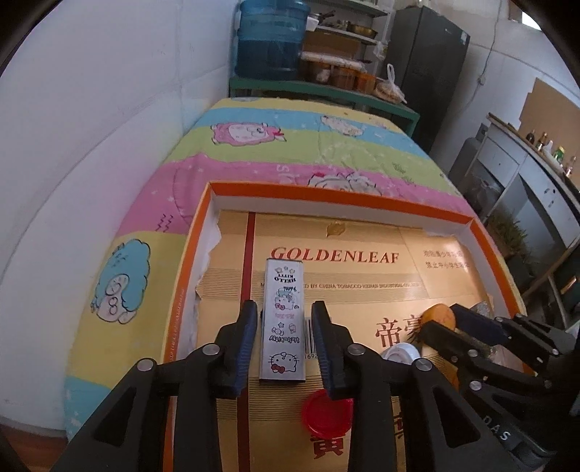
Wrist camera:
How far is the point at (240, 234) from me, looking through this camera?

18.1 cm

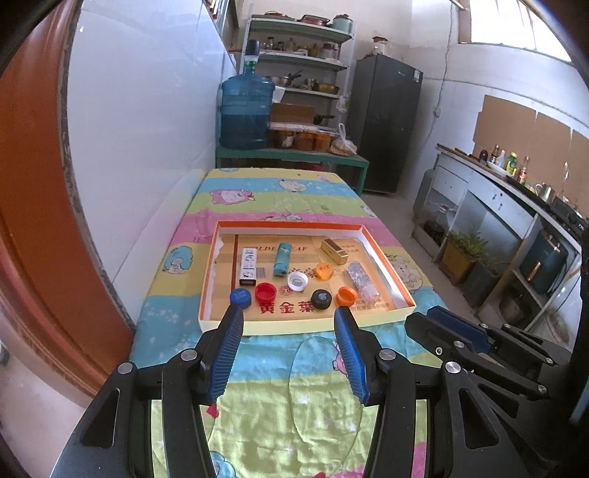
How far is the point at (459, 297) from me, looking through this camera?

113.1 cm

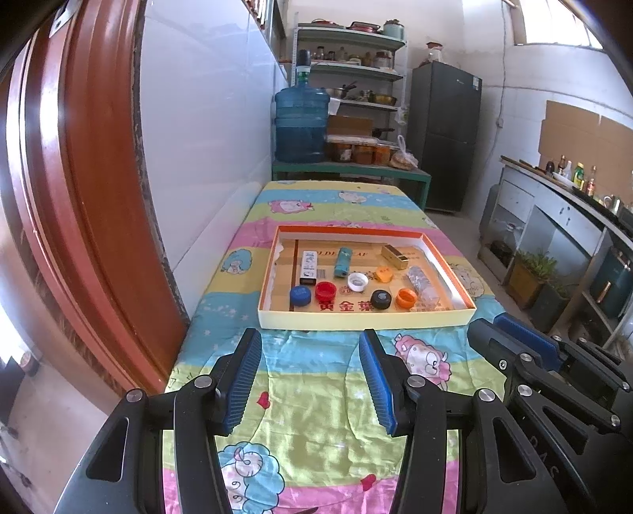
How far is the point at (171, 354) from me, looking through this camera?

25.3 cm

